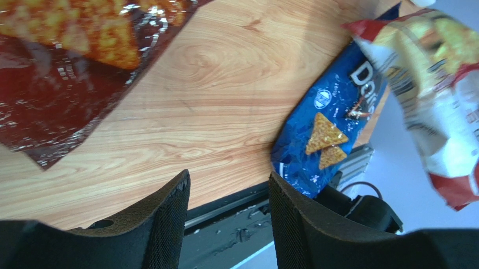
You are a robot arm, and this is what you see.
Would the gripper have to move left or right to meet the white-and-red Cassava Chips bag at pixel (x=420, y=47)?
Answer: right
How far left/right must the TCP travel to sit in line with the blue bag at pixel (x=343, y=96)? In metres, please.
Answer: 0.164m right
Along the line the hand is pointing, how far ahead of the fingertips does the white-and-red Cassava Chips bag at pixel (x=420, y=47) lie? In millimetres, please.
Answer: 156mm
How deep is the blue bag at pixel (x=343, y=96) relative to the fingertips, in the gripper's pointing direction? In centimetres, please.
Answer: 21.2cm
